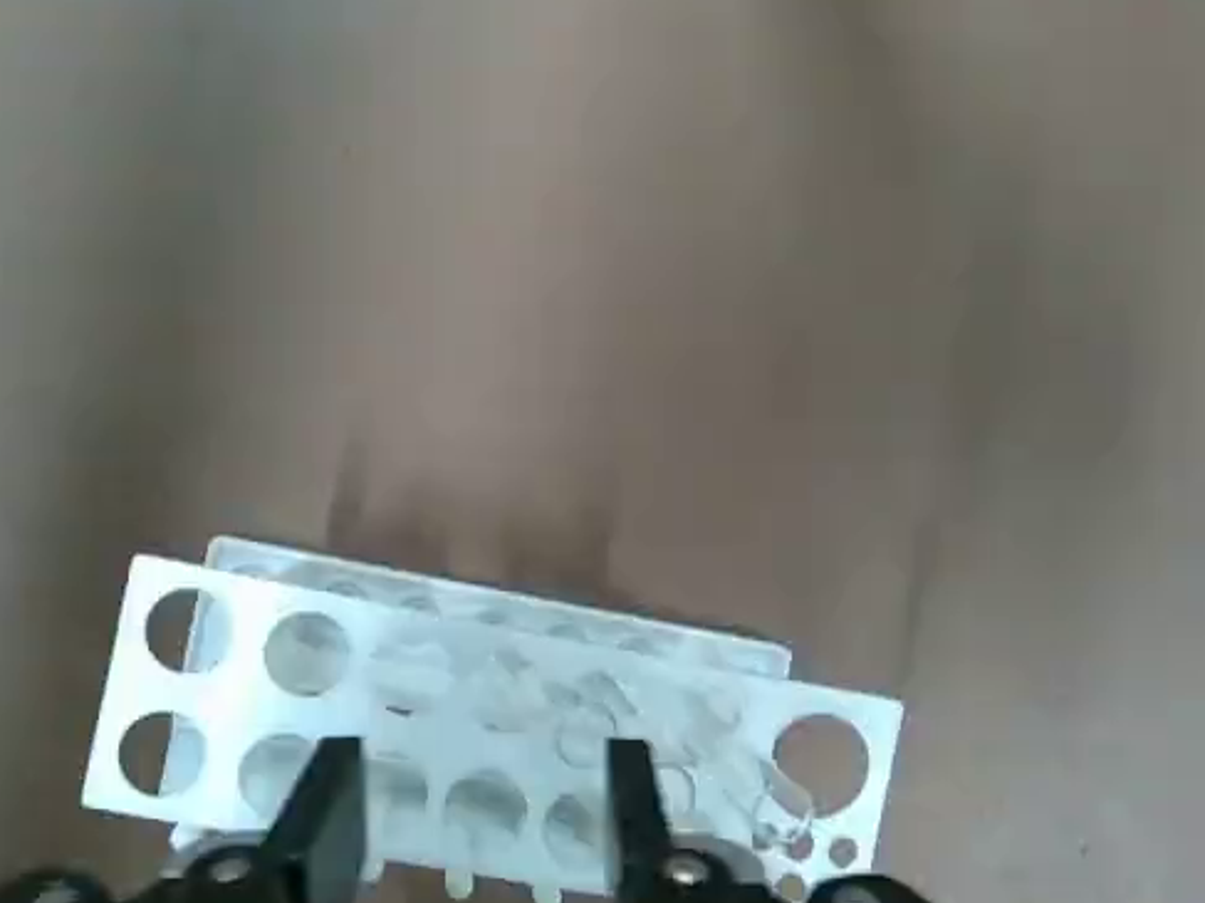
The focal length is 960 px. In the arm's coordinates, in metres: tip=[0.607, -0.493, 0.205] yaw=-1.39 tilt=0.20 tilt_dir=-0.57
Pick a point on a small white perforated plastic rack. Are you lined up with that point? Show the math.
Small white perforated plastic rack: at (486, 713)
Where the gripper would land: (462, 665)
Offset right in the image ~ 0.007 m
Offset up in the image ~ -0.013 m
Image right, in the arm's axes = (cos(yaw), sin(yaw)) = (cos(-1.39), sin(-1.39)) = (0.180, -0.984)
Image up, in the arm's axes = (-sin(yaw), cos(yaw)) = (0.984, 0.180)
Move = offset right * image right + offset up * image up = 0.007 * (0.180, -0.984) + (-0.013) * (0.984, 0.180) = (-0.012, -0.009) m
Target = tip + move = (0.607, -0.493) + (-0.012, -0.009) = (0.595, -0.502) m
Length of the move = sqrt((-0.012)**2 + (-0.009)**2) = 0.015 m
Lined up (within 0.02 m)? 0.015 < 0.02, so yes
